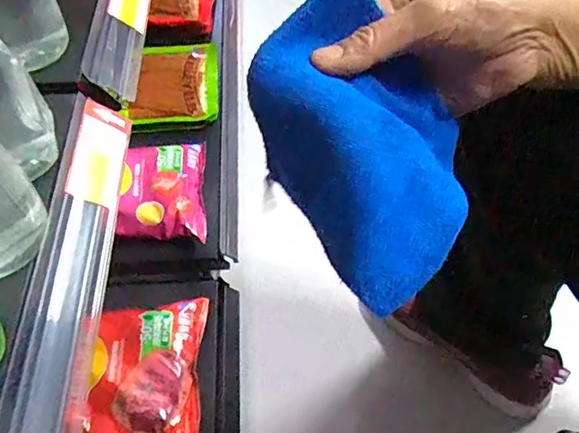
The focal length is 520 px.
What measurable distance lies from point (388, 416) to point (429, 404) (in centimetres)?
5.4

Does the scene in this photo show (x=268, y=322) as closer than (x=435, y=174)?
No

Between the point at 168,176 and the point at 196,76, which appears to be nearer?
the point at 168,176

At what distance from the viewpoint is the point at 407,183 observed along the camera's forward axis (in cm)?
24.6

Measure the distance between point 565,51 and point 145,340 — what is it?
48.7 centimetres

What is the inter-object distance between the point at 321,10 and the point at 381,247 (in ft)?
0.424

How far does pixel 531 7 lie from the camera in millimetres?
258

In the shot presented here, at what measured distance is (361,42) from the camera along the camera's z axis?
0.263 m

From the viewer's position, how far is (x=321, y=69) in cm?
26.5

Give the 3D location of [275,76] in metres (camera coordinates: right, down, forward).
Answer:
(-0.007, -0.069, 0.258)

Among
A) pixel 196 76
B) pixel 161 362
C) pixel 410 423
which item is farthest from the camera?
pixel 196 76

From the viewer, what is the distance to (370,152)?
246mm

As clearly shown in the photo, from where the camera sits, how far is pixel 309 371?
2.219 feet

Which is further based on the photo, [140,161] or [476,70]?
[140,161]

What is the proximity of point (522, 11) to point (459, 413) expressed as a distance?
0.539 meters

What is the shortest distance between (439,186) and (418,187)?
0.48 inches

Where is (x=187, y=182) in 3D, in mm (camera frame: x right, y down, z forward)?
(-136, -45, 693)

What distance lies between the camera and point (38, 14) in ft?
1.353

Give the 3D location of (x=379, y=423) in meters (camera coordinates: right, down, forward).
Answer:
(0.113, 0.260, 0.657)

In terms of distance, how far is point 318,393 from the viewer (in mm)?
666

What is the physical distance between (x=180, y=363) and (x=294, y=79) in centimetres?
40.9

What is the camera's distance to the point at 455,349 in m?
0.636

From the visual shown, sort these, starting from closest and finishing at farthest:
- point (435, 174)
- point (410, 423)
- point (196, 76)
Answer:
point (435, 174) → point (410, 423) → point (196, 76)
